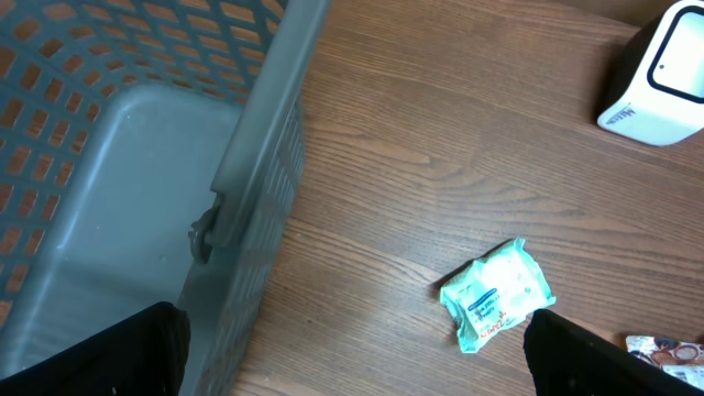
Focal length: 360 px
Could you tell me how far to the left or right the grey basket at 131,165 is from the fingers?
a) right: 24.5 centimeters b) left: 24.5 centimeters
b) left: 24.5 centimeters
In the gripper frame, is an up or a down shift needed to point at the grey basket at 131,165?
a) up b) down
b) down
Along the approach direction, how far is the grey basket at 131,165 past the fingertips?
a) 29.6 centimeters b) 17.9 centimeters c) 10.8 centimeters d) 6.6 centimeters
a) 29.6 centimeters
